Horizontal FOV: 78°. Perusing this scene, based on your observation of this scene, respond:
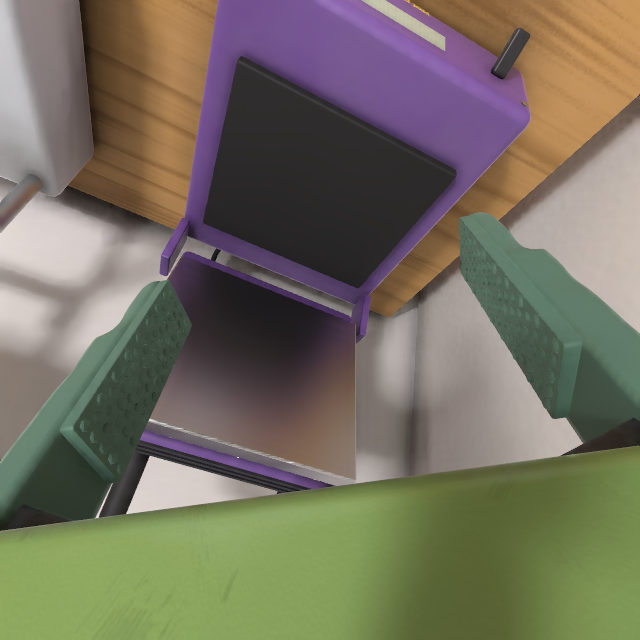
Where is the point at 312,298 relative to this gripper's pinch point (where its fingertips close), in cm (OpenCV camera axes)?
(-0.8, -1.3, 39.2)

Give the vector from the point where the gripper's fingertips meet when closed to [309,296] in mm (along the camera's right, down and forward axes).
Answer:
(-12, -16, 392)

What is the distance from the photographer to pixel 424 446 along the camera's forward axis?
1.512ft

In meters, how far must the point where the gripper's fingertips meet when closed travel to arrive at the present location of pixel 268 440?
0.136

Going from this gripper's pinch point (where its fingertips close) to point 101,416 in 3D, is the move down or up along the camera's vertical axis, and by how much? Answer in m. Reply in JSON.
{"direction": "down", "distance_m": 0.040}

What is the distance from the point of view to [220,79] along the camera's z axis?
0.256m

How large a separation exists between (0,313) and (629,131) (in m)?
0.606

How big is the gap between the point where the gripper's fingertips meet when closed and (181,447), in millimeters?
149

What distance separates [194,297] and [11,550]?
0.260 meters

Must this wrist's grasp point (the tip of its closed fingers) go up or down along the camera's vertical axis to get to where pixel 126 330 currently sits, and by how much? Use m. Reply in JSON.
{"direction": "down", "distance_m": 0.019}

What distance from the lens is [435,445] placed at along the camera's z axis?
1.451 feet

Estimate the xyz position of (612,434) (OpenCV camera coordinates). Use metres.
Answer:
(0.046, 0.018, 0.062)

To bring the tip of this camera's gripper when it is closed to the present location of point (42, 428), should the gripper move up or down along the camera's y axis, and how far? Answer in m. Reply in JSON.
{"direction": "down", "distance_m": 0.041}

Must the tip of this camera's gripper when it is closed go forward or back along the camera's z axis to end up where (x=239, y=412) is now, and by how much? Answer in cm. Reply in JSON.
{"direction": "forward", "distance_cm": 10.3}

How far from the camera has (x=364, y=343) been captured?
21.09 inches

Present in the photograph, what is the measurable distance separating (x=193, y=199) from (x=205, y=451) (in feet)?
0.717

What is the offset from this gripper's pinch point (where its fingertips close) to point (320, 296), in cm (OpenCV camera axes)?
(0.3, -1.6, 39.9)

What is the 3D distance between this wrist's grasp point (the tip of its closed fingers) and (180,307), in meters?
0.053

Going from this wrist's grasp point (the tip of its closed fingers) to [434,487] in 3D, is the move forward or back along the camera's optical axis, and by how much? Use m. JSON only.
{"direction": "back", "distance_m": 0.100}

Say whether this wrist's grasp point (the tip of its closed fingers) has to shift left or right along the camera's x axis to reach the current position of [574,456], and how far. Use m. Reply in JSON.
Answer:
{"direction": "right", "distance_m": 0.032}
